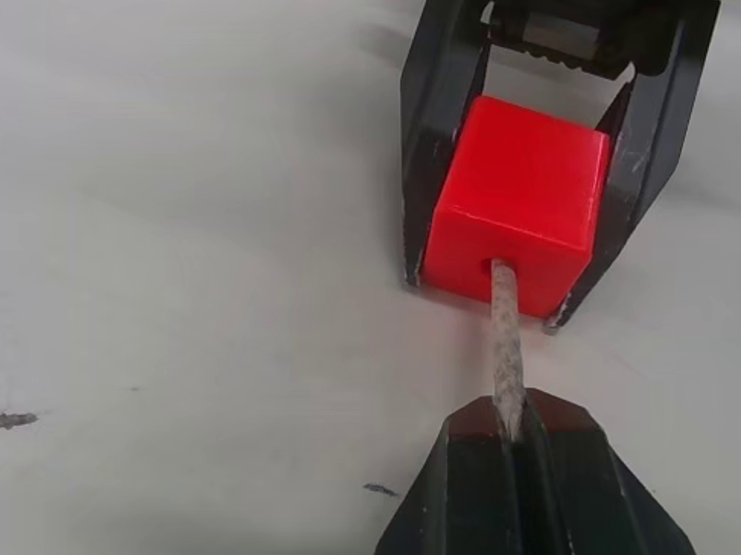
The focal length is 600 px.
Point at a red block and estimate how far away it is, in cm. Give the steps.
Position in the image: (522, 190)
Edge pixels: (444, 186), (594, 232)
Size in pixels = sqrt((594 - 444)**2 + (232 - 186)**2) = 157 px
Actual size ~ 2.9 cm
Distance = focal length * actual size / size in pixels = 600 * 2.9 / 157 = 11.1 cm
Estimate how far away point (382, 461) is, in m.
0.111
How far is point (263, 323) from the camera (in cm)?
12.1
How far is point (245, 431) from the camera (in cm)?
10.9
